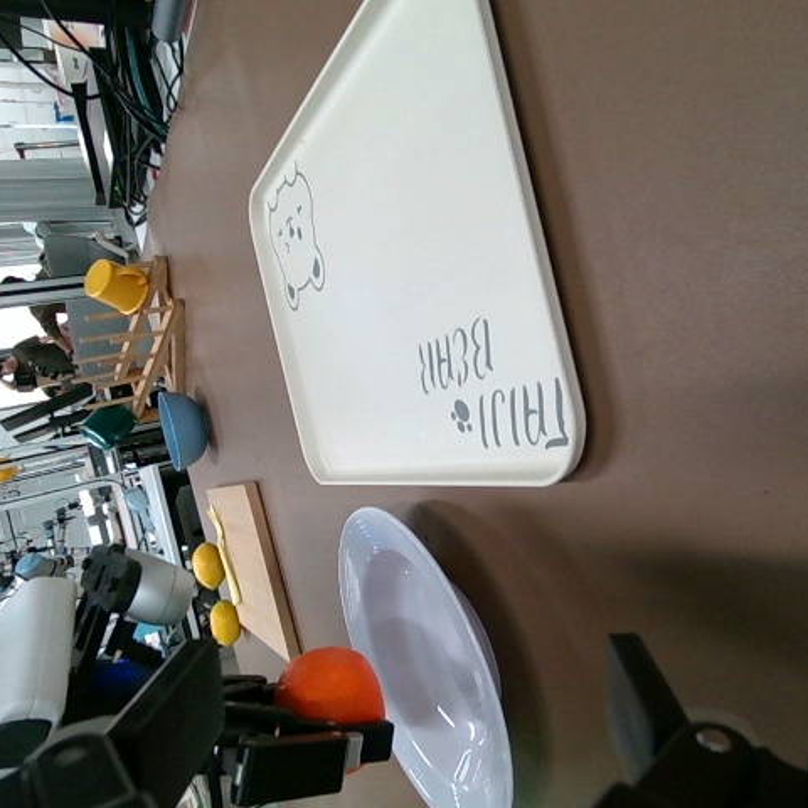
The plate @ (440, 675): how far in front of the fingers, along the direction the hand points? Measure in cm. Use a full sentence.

The approach depth from the fingertips to the plate @ (440, 675) is about 26.5 centimetres.

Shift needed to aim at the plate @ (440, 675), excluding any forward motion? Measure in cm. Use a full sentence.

In the plane normal to the approach direction, the tool must move to align with the plate @ (440, 675) by 0.1 centimetres to the right and 15.6 centimetres down.

